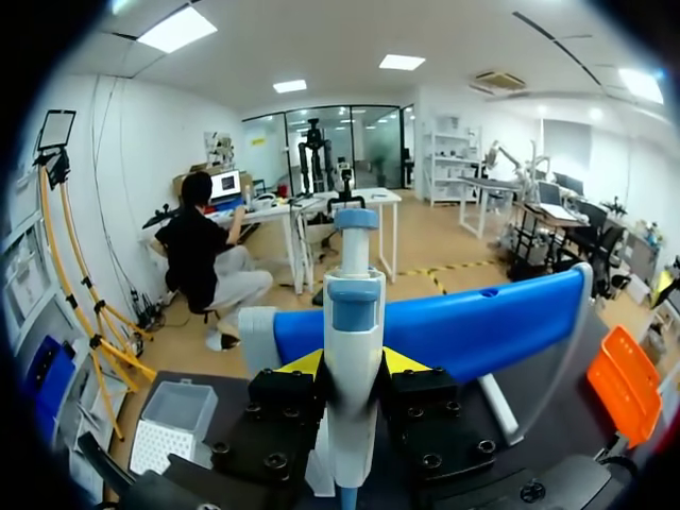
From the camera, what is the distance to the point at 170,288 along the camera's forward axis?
1.077 meters

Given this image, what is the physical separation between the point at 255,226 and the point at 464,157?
4.323m

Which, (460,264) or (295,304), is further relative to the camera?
(460,264)

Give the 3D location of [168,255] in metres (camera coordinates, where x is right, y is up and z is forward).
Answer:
(-1.102, 0.062, 1.035)

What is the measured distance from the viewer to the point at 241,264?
1.493 metres

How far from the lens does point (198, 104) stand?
2320mm

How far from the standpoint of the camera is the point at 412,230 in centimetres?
303.5

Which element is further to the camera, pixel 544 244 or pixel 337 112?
pixel 337 112

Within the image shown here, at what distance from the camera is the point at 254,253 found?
2.677 m

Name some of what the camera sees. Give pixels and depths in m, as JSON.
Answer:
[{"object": "blue stand", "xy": [477, 330], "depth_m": 0.122}, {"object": "pipette", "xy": [353, 307], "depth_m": 0.084}]

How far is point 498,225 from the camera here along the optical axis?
3.093 metres

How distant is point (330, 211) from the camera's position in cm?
152.7

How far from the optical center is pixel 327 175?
9.240 feet

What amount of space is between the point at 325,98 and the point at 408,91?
1.948 metres

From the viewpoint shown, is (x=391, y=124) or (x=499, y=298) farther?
(x=391, y=124)

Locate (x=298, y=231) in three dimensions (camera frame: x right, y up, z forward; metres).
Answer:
(-0.384, 0.252, 1.603)

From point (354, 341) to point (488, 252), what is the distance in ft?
9.210

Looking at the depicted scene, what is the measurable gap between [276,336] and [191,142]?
3825 mm
